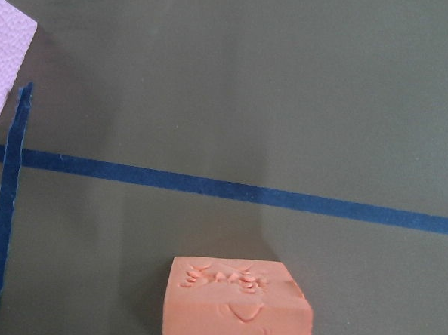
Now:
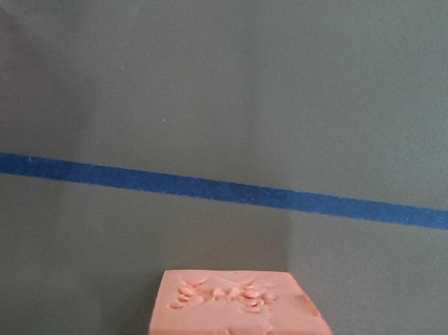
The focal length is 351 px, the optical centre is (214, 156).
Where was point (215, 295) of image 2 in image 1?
[218, 278]
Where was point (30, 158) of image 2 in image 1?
[61, 156]
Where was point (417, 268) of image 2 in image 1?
[394, 262]
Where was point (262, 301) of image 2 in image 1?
[257, 284]
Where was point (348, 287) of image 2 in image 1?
[333, 277]
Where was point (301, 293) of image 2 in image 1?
[291, 279]
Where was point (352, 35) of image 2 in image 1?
[344, 57]
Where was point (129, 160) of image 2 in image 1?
[146, 160]
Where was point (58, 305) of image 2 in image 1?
[82, 283]
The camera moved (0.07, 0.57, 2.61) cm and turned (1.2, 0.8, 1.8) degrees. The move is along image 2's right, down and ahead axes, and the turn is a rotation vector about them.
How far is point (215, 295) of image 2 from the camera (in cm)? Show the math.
Same point in image 1: (218, 278)
Lens distortion: small
With the camera's turn undone = (218, 278) rotated by (-1.2, -0.8, -1.8) degrees = (217, 286)
Shift in y = 286 − 295 = -9 px, too small to triangulate
Estimated depth ≈ 14.2 cm
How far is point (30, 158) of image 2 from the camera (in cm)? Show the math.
Same point in image 1: (61, 156)
Lens distortion: small
With the camera's turn undone = (61, 156) rotated by (-1.2, -0.8, -1.8) degrees = (55, 168)
Shift in x = 55 − 30 = 25 px
Pixels from centre = 55 − 214 = -159 px
Depth = (focal length × move right − pixels from centre × move ahead) ÷ shift = (351 × 0.07 − (-159) × 2.61) ÷ 25 = (24.57 − (-414.99)) ÷ 25 = 439.56 ÷ 25 = 17.6 cm
